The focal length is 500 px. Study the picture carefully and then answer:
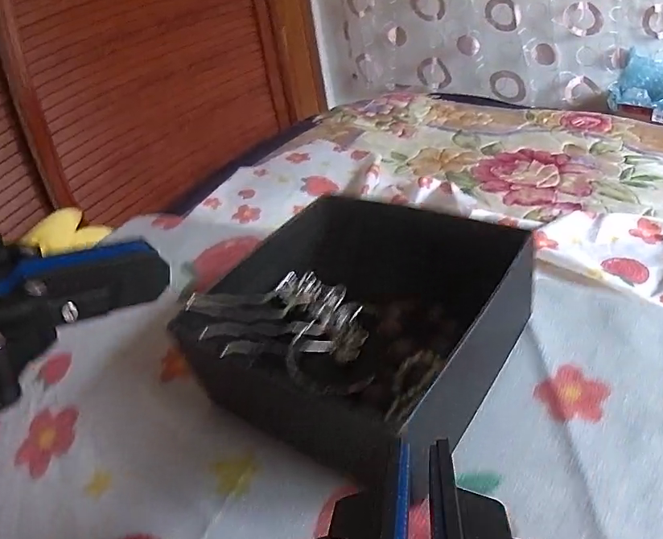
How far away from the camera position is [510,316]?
211mm

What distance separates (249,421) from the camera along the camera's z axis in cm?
22.8

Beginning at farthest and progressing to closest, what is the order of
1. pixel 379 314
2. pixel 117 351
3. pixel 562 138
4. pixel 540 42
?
1. pixel 540 42
2. pixel 562 138
3. pixel 117 351
4. pixel 379 314

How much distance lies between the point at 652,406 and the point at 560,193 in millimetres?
804

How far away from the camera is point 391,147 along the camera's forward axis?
1168 millimetres

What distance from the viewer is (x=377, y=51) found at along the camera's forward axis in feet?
6.938

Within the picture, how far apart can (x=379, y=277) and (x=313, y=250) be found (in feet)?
0.134

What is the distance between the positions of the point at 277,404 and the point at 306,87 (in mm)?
2261

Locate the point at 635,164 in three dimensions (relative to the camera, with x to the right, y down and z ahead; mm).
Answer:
(663, -258, 945)

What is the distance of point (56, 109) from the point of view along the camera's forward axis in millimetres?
827

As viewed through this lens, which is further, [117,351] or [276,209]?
[276,209]

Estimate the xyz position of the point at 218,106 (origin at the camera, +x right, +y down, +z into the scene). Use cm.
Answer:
(-29.4, -41.2, 118.9)

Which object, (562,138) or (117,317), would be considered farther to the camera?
(562,138)

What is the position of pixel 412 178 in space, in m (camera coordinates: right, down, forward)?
(0.168, -0.198, 1.045)

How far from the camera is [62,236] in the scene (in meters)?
0.642

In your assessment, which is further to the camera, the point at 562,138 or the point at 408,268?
the point at 562,138

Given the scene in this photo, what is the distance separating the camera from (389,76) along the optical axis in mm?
2163

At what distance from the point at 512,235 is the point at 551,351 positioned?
63 mm

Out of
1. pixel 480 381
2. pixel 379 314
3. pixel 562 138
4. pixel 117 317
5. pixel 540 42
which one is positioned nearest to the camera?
pixel 480 381

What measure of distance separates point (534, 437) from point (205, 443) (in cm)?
15.7

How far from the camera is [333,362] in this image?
24.1 cm

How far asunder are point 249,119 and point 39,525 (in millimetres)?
1207

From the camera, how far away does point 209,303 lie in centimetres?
23.6
